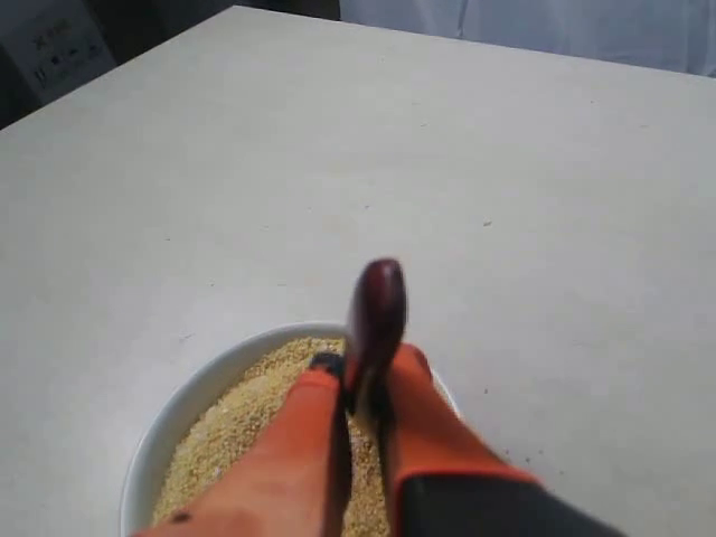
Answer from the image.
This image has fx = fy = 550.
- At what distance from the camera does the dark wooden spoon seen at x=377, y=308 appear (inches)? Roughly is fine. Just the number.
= 3
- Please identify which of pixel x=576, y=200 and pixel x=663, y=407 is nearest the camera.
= pixel x=663, y=407
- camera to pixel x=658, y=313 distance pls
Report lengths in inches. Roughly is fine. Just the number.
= 11
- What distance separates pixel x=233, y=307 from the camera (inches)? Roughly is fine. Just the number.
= 13
